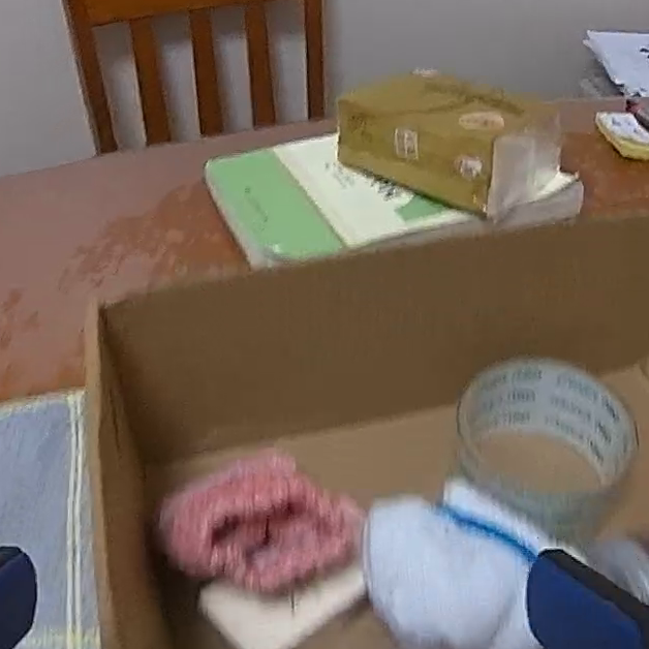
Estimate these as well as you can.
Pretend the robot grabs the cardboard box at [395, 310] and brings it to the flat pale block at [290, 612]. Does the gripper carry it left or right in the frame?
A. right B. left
B
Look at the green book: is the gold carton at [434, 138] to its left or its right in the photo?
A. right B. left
A
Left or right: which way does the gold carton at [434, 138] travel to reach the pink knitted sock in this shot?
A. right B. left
B
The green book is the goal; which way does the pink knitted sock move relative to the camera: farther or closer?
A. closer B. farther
B
